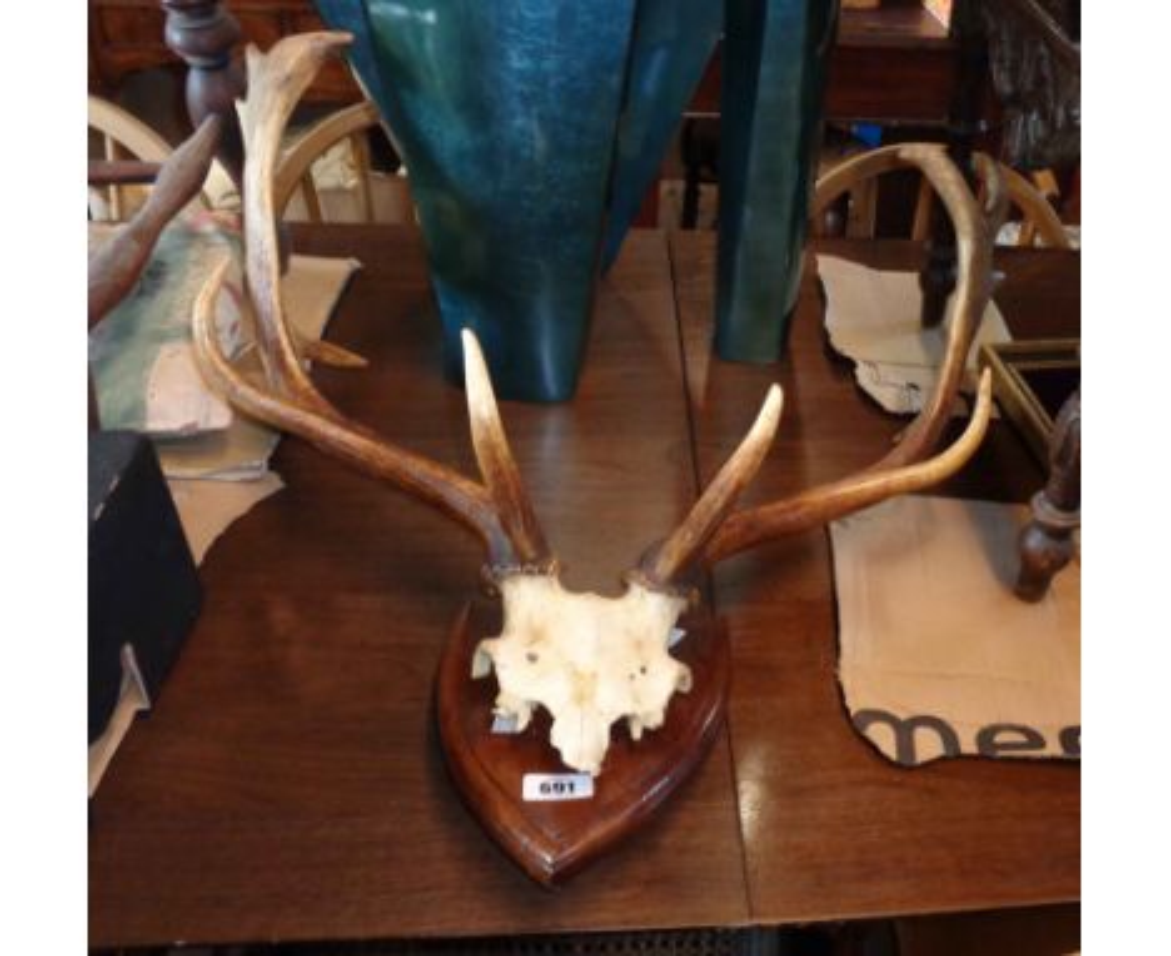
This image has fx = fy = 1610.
[INFO] the mounted antler located at <539, 611> depth estimate: 3.6 feet
[INFO] distance from camera to the black box located at <133, 571>: 3.7 feet
[INFO] distance the cardboard sheet located at <954, 634> to the antler located at <283, 359>: 1.8 feet
[INFO] depth of the cardboard sheet located at <954, 634>: 4.0 feet
[INFO] nearer the camera, the heart-shaped wooden mount located at <531, 752> or point <661, 399>: The heart-shaped wooden mount located at <531, 752>
[INFO] closer to viewer point <1007, 449> vs point <686, 809>: Point <686, 809>
